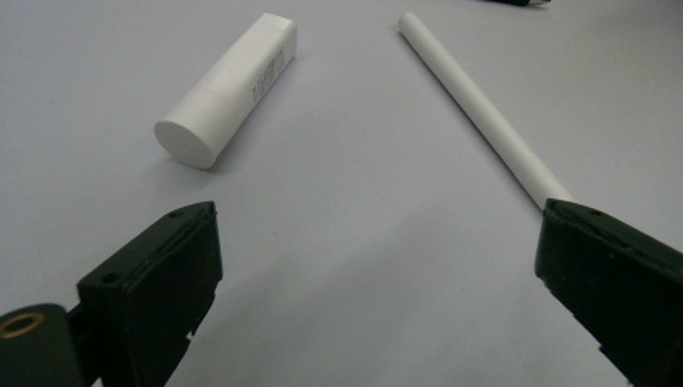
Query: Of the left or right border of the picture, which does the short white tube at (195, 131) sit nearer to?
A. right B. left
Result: B
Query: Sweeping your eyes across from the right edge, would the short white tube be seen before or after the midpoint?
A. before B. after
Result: B
